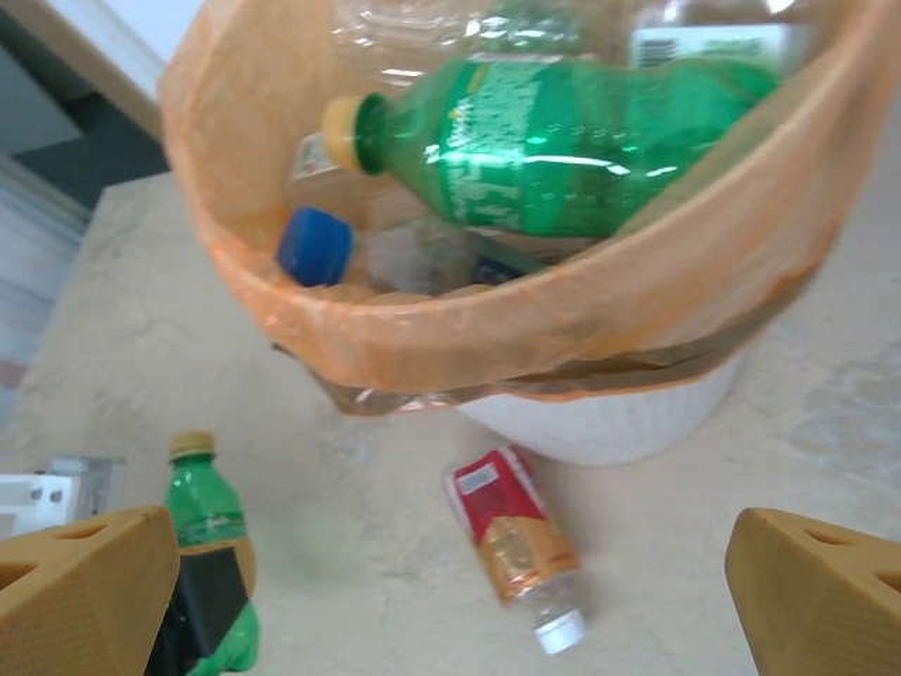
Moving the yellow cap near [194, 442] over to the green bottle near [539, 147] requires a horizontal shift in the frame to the right.
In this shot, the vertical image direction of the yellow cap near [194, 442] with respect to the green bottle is down.
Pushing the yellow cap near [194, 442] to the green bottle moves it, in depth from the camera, closer
